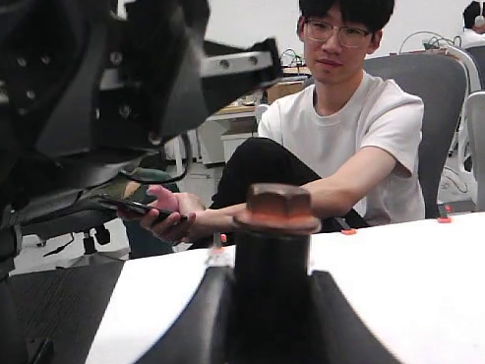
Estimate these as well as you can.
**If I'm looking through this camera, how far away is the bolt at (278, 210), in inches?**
The depth is 4.2 inches.

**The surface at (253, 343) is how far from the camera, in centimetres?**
10.5 centimetres or so.

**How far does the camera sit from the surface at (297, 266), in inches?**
About 4.1 inches from the camera.

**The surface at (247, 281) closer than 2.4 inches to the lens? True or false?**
false

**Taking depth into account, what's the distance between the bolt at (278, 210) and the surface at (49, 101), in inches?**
approx 3.9 inches

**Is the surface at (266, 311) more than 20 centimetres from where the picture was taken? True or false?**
false

